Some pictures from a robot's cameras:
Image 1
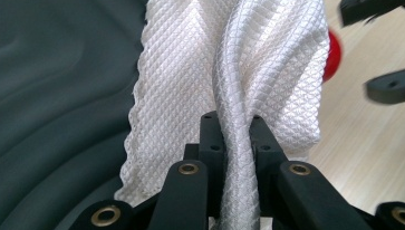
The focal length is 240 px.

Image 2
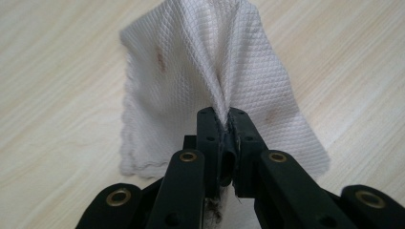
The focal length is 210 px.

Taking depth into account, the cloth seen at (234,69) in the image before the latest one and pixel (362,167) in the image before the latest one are 22.0 cm apart.
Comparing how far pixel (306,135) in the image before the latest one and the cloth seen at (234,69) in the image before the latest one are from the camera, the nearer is the cloth seen at (234,69) in the image before the latest one.
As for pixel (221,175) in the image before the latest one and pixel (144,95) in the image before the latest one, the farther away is pixel (144,95) in the image before the latest one.
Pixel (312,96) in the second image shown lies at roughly 16.6 cm from the camera.
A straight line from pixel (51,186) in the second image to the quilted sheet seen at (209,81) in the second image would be 15.1 cm long.
